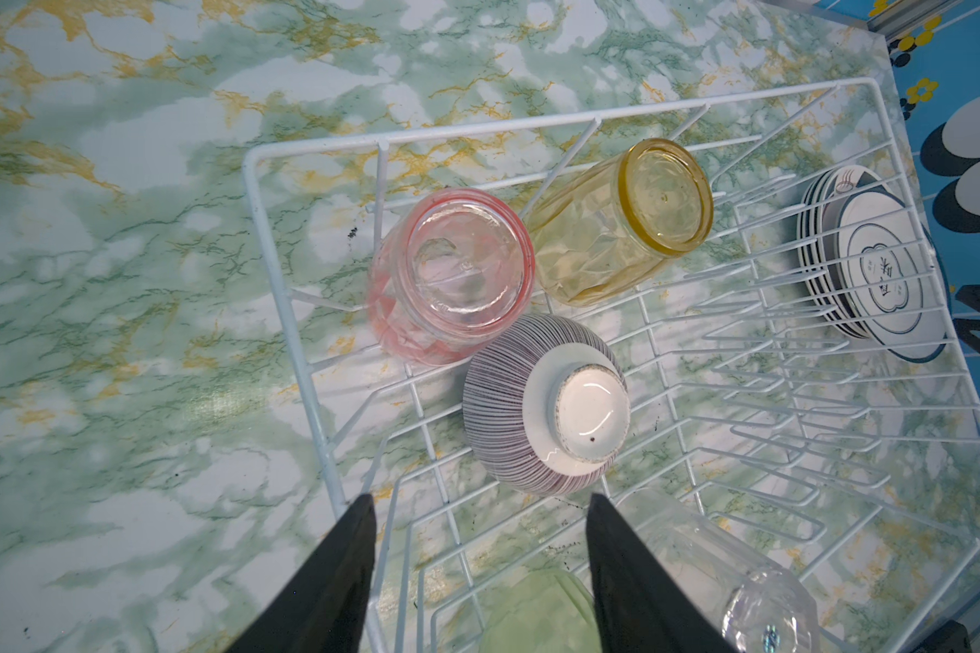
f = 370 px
What does the arm have to do, in the gripper's frame, to bring its fingertips to the pink tumbler at (x=460, y=271)? Answer: left: 0.006 m, up: 0.030 m and forward: 0.081 m
Left or right of the claw is the upturned pink-striped bowl at (x=545, y=402)? Answer: right
Is the upturned pink-striped bowl at (x=545, y=402) beyond where the jaws end up after a 0.05 m advance along their pointing direction? Answer: yes
